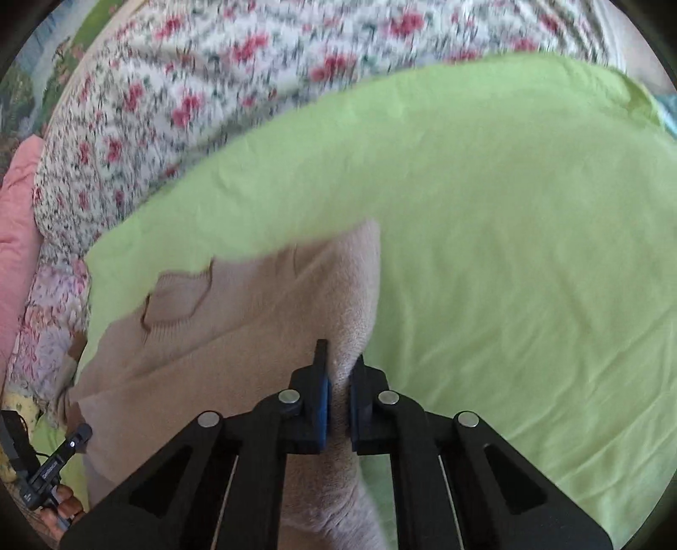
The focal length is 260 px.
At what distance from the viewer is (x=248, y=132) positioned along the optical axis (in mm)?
305

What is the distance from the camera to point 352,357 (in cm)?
10.1

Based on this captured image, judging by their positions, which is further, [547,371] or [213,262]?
[213,262]

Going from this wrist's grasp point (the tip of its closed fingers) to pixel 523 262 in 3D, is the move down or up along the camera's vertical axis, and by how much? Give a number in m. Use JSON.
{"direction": "up", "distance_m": 0.046}

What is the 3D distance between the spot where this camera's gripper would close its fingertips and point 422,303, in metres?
0.066

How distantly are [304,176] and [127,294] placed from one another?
38.4 cm

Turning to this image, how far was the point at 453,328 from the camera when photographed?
5.51 inches

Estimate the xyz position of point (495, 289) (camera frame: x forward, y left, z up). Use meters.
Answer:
(0.139, -0.100, -0.008)

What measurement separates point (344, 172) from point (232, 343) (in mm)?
206

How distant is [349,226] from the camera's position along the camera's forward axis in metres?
0.227

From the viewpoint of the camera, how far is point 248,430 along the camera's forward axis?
60 millimetres

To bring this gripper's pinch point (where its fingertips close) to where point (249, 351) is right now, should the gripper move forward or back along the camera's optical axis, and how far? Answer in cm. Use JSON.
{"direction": "forward", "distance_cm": 2.8}

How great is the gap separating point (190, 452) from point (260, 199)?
29.5 cm

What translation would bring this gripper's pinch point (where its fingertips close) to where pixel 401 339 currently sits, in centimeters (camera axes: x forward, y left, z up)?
(2.3, -4.0, -0.2)

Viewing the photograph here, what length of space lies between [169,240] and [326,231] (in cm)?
27.6

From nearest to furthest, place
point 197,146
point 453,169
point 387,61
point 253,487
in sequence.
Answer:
point 253,487 → point 453,169 → point 387,61 → point 197,146

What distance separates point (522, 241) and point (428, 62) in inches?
11.11

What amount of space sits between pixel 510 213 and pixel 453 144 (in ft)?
0.365

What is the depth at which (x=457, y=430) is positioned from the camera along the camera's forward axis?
59 mm

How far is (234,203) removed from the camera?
0.314 meters

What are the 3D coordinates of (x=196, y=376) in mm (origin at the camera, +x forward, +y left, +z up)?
(165, 104, -75)

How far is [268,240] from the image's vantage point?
0.909 feet

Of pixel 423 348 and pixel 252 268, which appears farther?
pixel 252 268

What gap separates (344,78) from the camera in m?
0.257

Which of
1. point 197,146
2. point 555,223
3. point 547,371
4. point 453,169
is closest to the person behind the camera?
point 547,371

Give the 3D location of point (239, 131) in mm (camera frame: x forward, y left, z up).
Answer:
(299, 131, 200)

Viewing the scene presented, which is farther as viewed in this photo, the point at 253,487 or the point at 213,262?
the point at 213,262
